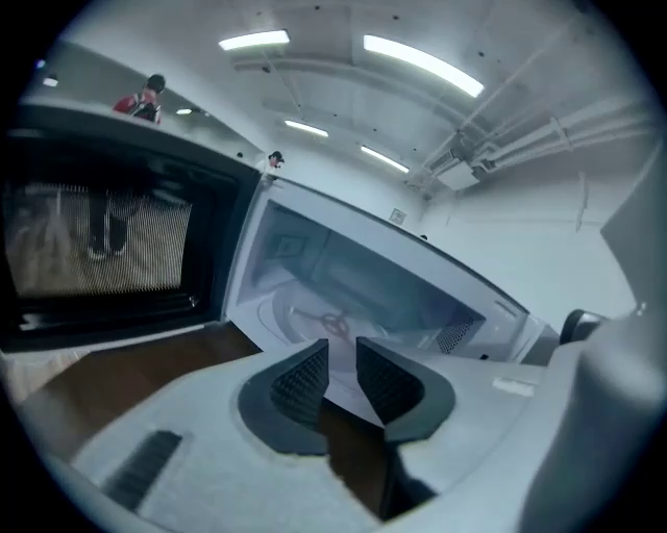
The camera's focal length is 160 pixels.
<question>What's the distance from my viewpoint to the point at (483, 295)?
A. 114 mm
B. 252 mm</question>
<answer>A</answer>
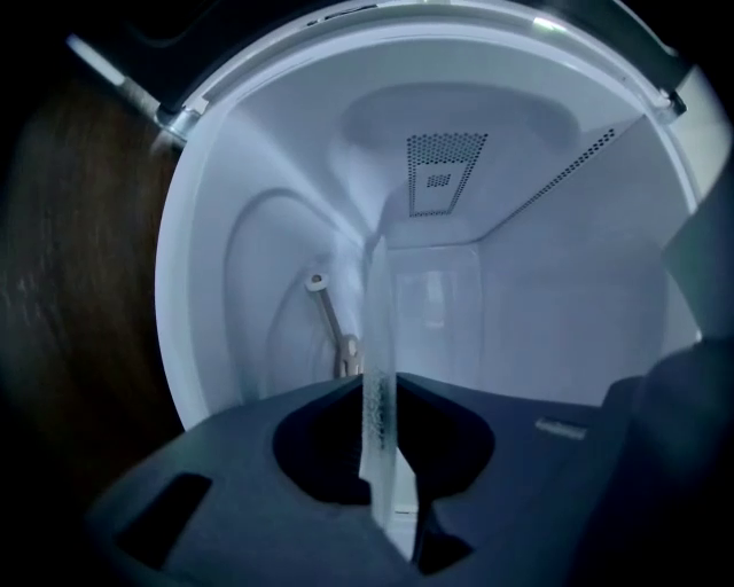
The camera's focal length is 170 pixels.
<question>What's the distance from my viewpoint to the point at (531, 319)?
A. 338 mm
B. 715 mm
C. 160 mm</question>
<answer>C</answer>
